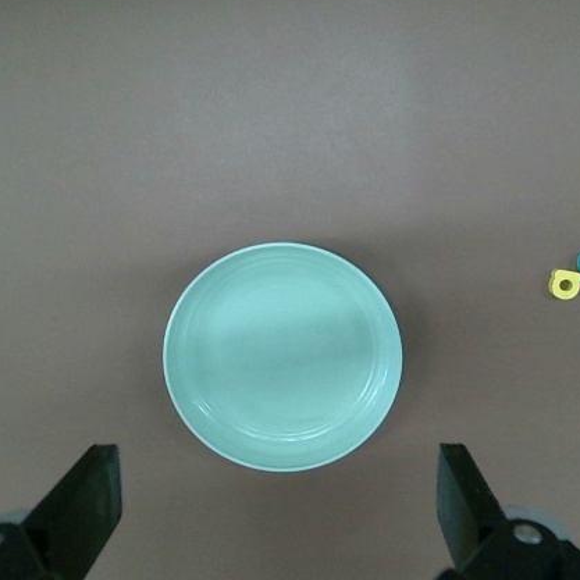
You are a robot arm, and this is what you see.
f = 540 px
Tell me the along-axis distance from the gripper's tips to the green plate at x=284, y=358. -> About 0.30 metres.
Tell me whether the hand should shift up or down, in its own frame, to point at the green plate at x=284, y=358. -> Down.
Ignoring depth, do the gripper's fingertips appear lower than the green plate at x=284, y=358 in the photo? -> Yes.
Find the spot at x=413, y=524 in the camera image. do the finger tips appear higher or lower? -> Higher.
